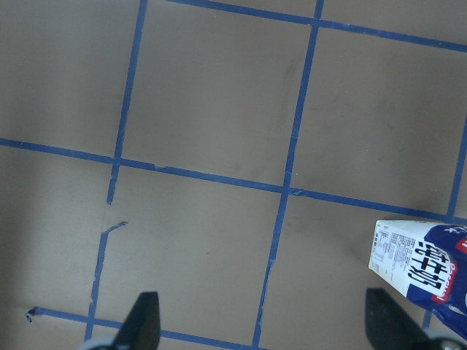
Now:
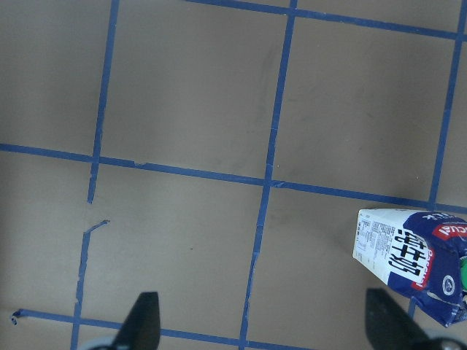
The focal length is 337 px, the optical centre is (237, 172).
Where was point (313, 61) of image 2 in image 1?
[335, 71]
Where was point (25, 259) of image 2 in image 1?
[42, 258]
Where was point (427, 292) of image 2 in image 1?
[449, 305]
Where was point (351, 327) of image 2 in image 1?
[364, 338]
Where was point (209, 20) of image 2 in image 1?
[233, 28]
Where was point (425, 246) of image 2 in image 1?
[447, 260]
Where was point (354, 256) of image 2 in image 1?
[370, 267]
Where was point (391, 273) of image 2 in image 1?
[410, 285]
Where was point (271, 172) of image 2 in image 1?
[290, 180]
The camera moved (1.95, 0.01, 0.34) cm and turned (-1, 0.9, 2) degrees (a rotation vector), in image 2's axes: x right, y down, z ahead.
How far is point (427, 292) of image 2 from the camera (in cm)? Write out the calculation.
Match in image 1: (449, 305)
Lens distortion: small
Corrected for the turn = (449, 305) rotated by (1, -0.9, -2) degrees = (445, 290)
Parallax in x = 445 − 427 = 18 px
Pixels from centre = 445 − 237 = 208 px
Depth = (focal length × move right − pixels from centre × move ahead) ÷ parallax = (337 × 1.95 − 208 × 0.34) ÷ 18 = (657.15 − 70.72) ÷ 18 = 586.43 ÷ 18 = 32.6 cm
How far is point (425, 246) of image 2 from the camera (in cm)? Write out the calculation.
Match in image 1: (447, 260)
Lens distortion: small
Corrected for the turn = (447, 260) rotated by (1, -0.9, -2) degrees = (442, 246)
Parallax in x = 442 − 425 = 17 px
Pixels from centre = 442 − 237 = 205 px
Depth = (focal length × move right − pixels from centre × move ahead) ÷ parallax = (337 × 1.95 − 205 × 0.34) ÷ 17 = (657.15 − 69.7) ÷ 17 = 587.45 ÷ 17 = 34.6 cm
